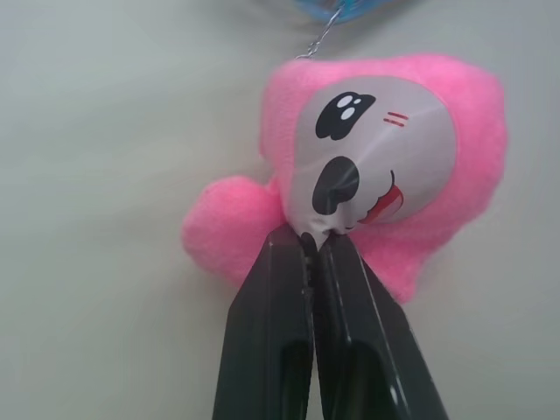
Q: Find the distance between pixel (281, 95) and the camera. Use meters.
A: 0.099 m
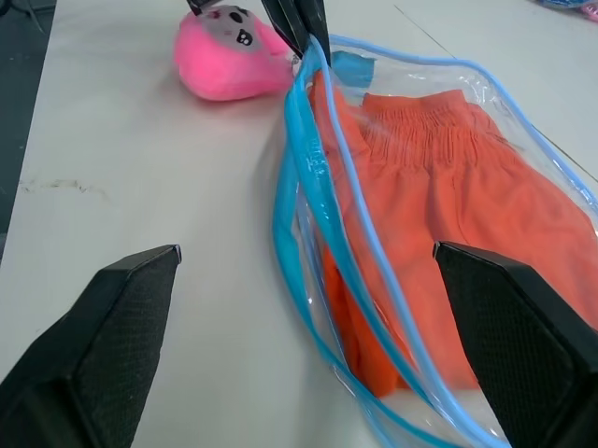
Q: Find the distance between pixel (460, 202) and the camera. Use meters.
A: 0.217 m
